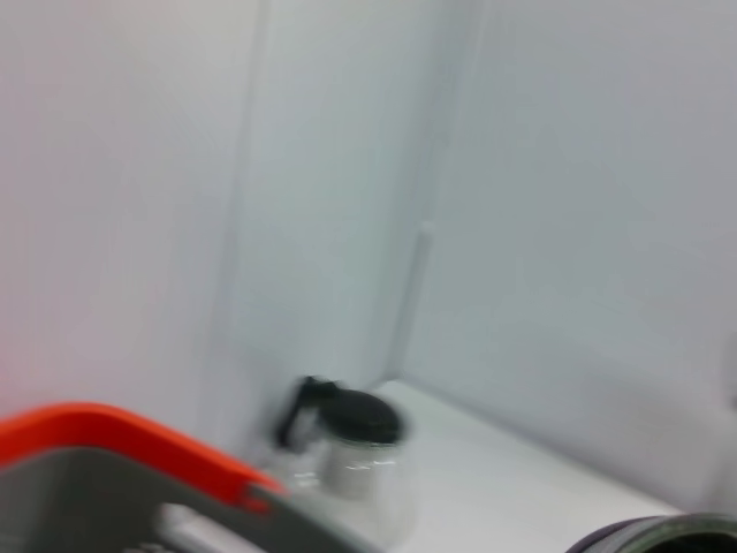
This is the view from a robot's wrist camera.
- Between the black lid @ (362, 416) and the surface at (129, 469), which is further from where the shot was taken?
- The black lid @ (362, 416)
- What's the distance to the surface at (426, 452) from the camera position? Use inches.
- 30.7 inches
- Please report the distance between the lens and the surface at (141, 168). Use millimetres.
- 441 millimetres
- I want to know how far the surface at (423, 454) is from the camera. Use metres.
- 0.772 metres
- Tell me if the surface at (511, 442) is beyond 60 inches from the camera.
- No
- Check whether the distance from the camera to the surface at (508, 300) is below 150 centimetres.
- Yes
